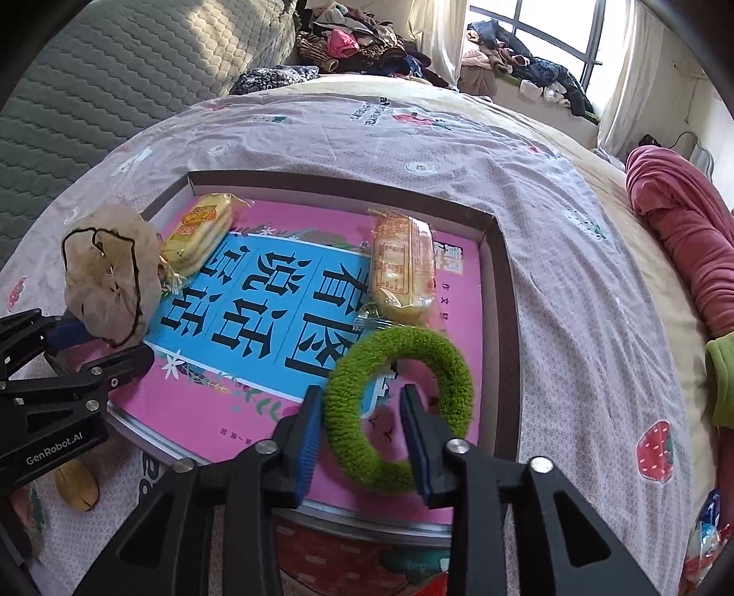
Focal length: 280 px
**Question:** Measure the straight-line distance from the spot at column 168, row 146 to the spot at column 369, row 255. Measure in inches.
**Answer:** 17.7 in

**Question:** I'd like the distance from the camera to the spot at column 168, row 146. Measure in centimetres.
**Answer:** 33.0 cm

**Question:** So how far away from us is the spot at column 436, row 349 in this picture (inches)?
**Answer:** 5.3 in

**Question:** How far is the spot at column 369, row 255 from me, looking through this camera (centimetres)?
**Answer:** 20.3 cm

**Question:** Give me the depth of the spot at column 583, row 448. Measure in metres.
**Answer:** 0.124 m

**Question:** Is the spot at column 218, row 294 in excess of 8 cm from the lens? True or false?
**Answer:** true

